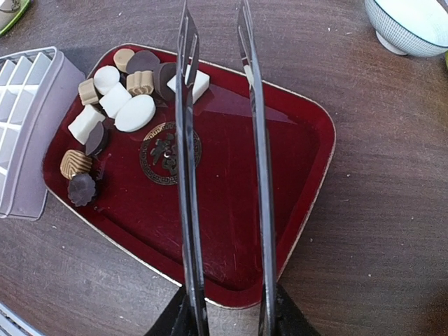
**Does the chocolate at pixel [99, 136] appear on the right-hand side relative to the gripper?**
No.

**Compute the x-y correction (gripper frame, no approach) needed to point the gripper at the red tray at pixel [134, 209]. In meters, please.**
Left by 0.079 m / down by 0.021 m.

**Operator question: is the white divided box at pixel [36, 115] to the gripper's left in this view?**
Yes.

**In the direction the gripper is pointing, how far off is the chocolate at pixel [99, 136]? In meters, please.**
0.123 m.

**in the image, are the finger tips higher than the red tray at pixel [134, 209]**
No.

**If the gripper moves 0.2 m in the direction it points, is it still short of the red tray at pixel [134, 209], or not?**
No.

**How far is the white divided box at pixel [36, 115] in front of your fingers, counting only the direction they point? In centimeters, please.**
11.3 cm.

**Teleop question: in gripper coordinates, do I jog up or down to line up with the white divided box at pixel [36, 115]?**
Up.

